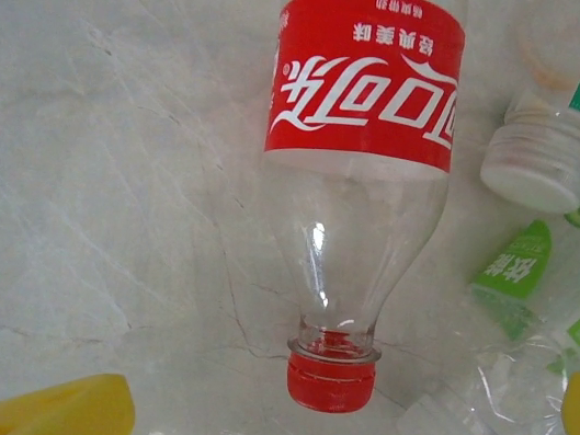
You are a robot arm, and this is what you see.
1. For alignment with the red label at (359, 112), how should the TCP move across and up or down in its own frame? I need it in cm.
0.4 centimetres to the right and 5.1 centimetres up
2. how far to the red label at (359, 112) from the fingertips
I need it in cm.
7.2 centimetres
